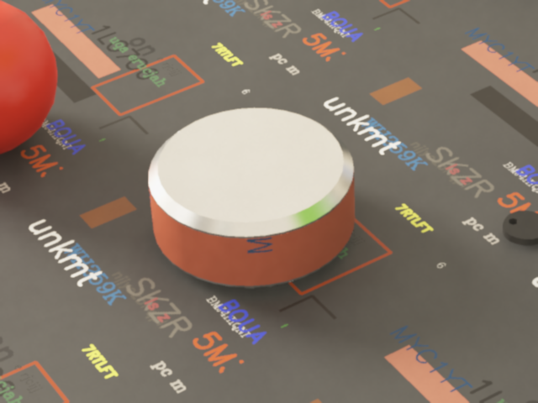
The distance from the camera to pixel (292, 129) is 79.8 centimeters.
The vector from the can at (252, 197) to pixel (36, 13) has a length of 22.8 centimeters.
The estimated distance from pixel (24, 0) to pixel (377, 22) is 17.9 centimeters.
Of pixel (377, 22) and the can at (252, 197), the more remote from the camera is pixel (377, 22).
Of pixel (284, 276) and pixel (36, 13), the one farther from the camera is pixel (36, 13).
